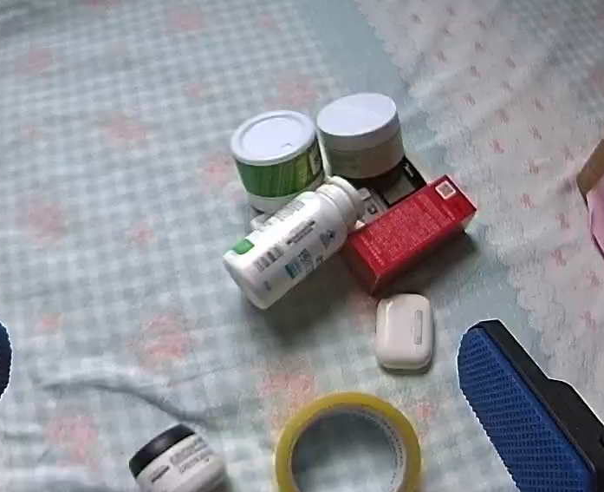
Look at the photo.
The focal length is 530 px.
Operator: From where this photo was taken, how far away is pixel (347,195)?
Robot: 0.396 m
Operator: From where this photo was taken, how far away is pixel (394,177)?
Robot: 0.454 m
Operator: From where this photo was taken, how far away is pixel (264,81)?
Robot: 0.509 m
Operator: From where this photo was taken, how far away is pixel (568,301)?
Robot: 0.420 m
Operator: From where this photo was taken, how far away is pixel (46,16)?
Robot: 0.540 m
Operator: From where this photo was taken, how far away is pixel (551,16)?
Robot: 0.563 m
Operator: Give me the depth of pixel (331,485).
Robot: 0.356 m
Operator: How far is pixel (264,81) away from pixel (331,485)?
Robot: 0.372 m
